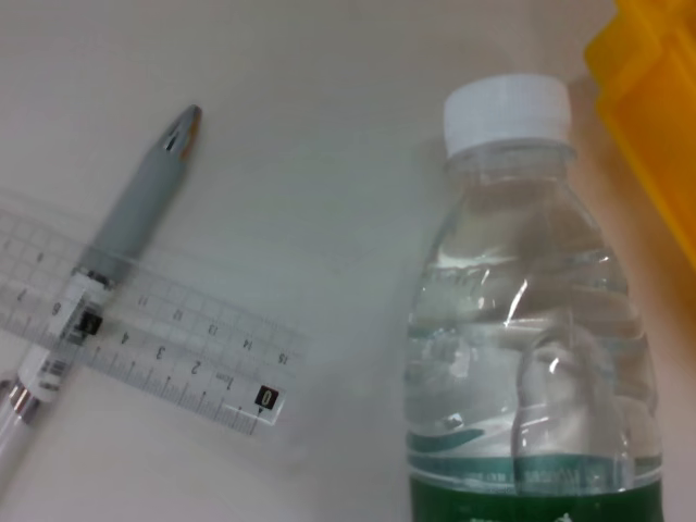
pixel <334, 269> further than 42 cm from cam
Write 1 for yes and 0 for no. 0
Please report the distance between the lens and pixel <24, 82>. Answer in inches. Around 7.5 in.
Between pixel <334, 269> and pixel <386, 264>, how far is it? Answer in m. Roughly 0.015 m in a straight line.
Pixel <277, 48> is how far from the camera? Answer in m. Pixel <277, 48> sits about 0.199 m away.
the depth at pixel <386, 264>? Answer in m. About 0.193 m from the camera.
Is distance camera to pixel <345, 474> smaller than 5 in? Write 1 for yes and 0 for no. 0
